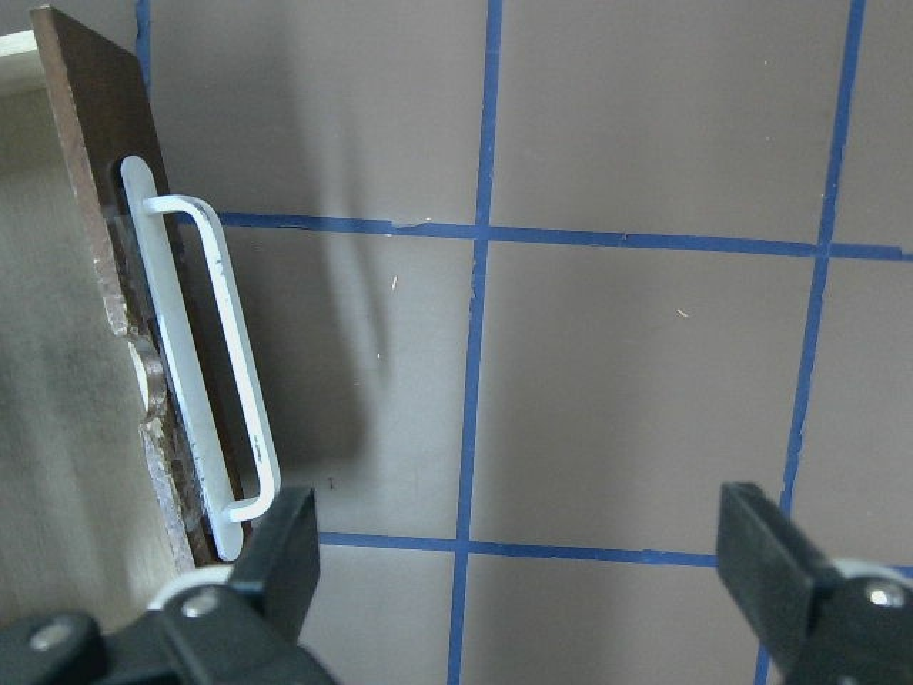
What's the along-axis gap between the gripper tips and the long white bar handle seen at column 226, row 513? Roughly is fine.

The long white bar handle seen at column 226, row 513 is 16cm ahead.

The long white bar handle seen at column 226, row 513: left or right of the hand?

For the long white bar handle seen at column 226, row 513, it's left.

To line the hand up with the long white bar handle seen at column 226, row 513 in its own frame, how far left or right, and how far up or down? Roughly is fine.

To center the long white bar handle seen at column 226, row 513 on the tool axis, the gripper moves 14cm left and 8cm down.

